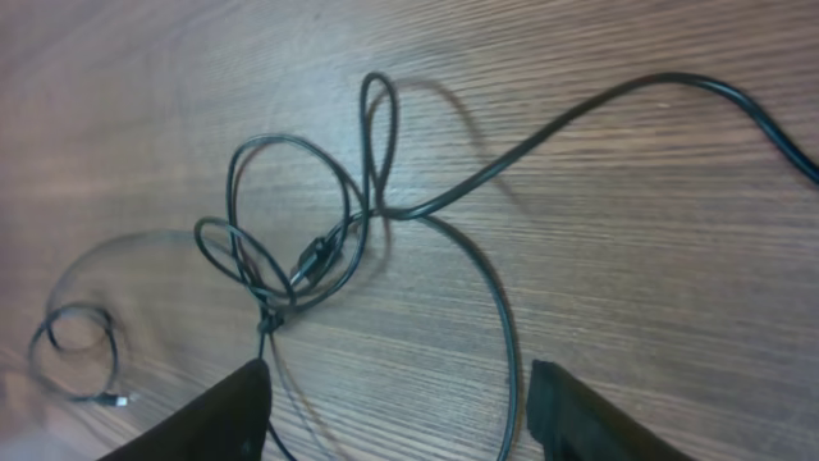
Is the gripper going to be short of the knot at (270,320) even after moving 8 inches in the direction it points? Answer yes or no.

no

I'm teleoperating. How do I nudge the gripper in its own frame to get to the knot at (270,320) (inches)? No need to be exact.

3 inches to the left / 3 inches down / 5 inches forward

